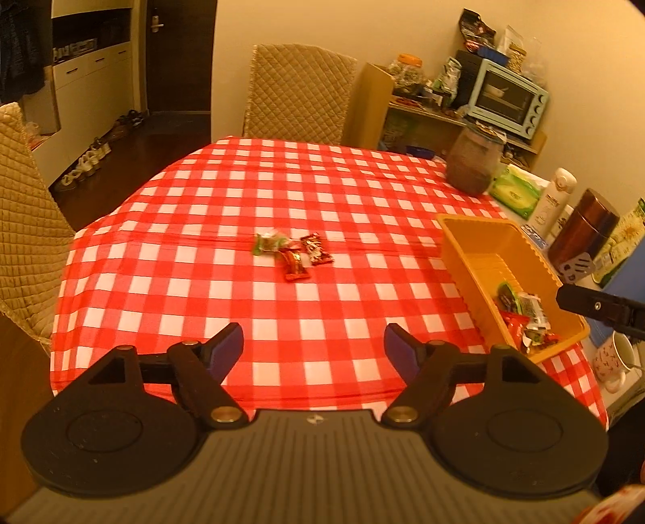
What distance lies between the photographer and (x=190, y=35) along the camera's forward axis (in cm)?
213.2

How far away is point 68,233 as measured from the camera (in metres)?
0.75

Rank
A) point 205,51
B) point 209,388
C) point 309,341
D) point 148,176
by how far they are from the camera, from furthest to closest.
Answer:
point 205,51 → point 148,176 → point 309,341 → point 209,388

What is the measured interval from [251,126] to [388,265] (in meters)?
0.99

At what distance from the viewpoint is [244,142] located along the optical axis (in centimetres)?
66.7

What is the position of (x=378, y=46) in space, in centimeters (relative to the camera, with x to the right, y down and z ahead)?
(30.5, -98.2, 115.0)

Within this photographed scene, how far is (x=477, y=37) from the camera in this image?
1033 millimetres

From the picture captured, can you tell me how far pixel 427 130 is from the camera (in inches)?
55.88

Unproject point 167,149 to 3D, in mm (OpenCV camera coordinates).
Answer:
(-1169, -842, 2111)

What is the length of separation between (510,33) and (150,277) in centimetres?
179.5

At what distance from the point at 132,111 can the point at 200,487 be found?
3.27m

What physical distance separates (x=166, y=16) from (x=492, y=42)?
2787 mm

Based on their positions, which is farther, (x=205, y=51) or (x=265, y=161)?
(x=205, y=51)

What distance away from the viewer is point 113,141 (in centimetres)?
210.2

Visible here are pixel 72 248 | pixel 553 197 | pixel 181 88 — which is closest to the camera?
pixel 72 248

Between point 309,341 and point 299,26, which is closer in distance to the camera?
point 309,341

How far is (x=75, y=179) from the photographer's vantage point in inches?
63.33

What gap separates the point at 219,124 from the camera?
1.38 meters

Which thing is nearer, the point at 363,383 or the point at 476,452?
the point at 476,452

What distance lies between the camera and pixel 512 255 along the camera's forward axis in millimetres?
477

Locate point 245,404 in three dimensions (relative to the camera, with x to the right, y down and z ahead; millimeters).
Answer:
(-67, 148, 264)

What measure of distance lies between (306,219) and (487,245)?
337 millimetres

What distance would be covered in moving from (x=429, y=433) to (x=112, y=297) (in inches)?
15.21
